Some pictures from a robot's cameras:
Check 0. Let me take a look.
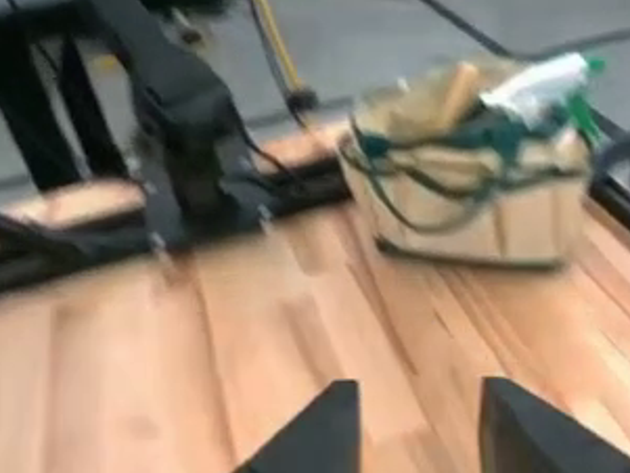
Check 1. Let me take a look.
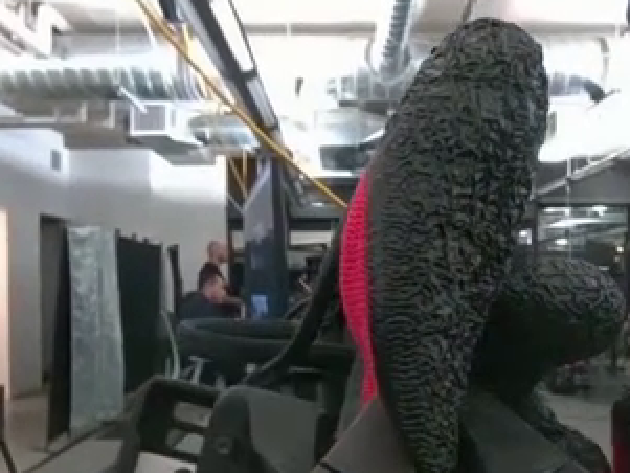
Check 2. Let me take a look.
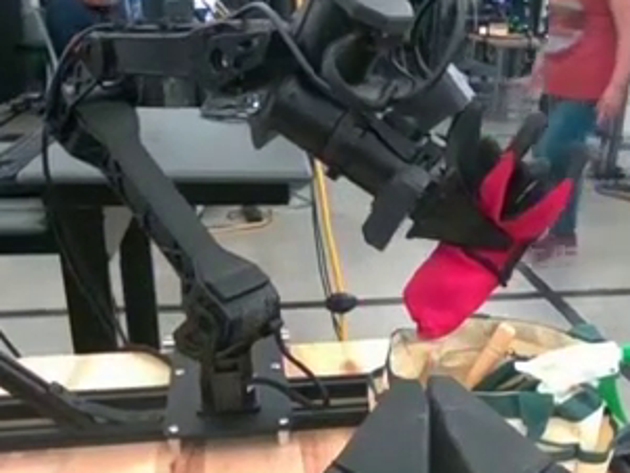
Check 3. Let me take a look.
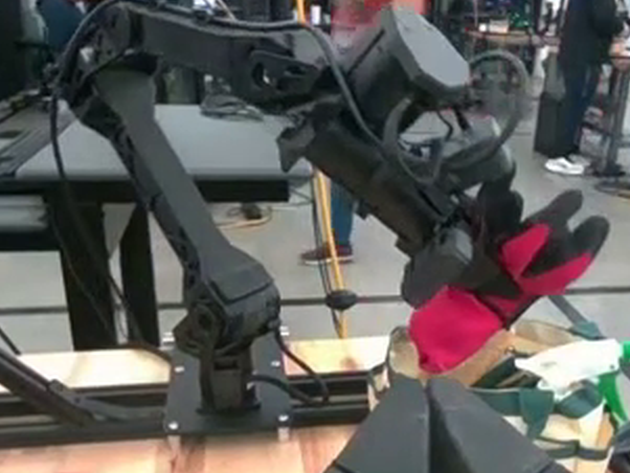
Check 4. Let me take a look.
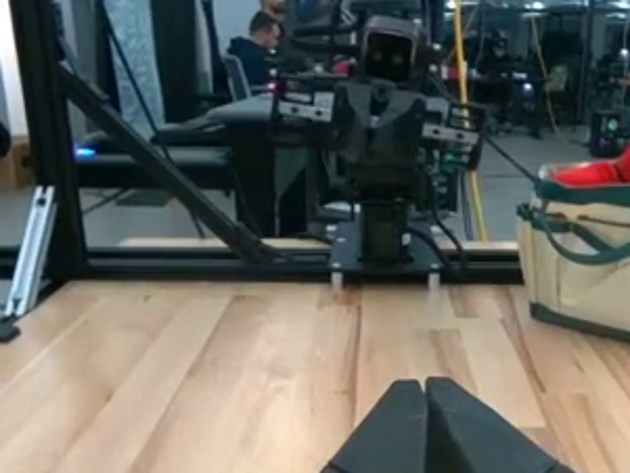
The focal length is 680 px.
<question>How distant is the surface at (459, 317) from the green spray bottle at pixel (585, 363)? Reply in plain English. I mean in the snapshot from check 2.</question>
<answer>Going straight from the green spray bottle at pixel (585, 363) to the surface at (459, 317) covers 10.6 cm.</answer>
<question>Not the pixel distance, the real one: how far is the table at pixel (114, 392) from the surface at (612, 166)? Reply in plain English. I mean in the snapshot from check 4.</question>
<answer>The Euclidean distance from the table at pixel (114, 392) to the surface at (612, 166) measures 47.2 cm.</answer>
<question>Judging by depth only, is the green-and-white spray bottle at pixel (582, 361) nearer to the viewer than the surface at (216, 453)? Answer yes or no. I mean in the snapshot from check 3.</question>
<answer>yes</answer>
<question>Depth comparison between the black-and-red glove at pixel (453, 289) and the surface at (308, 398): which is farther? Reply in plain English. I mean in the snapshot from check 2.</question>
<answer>Ranking the black-and-red glove at pixel (453, 289) and the surface at (308, 398) by depth, the farther comes out as the surface at (308, 398).</answer>
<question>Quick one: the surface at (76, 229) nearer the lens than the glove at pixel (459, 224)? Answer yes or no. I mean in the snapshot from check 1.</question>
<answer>no</answer>
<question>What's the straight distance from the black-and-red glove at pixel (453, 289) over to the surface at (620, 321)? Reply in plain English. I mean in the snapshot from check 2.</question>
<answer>Going straight from the black-and-red glove at pixel (453, 289) to the surface at (620, 321) covers 265.2 cm.</answer>
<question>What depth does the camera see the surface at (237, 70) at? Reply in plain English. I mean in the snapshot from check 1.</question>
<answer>Looking through the camera, the surface at (237, 70) is about 347.6 cm away.</answer>
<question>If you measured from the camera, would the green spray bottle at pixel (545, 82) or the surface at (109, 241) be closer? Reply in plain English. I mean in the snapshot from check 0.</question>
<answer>When the green spray bottle at pixel (545, 82) and the surface at (109, 241) are compared by distance to the camera, the closer is the green spray bottle at pixel (545, 82).</answer>
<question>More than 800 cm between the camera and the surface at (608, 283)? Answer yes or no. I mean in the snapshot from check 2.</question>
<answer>no</answer>
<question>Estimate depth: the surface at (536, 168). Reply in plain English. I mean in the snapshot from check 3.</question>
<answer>The surface at (536, 168) lies at roughly 502.4 cm from the camera.</answer>
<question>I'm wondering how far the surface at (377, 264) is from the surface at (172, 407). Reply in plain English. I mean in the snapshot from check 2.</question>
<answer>The estimated distance from the surface at (377, 264) to the surface at (172, 407) is 275.4 cm.</answer>
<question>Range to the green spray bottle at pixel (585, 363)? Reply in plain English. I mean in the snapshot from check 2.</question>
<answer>The camera depth at the green spray bottle at pixel (585, 363) is 51.1 cm.</answer>
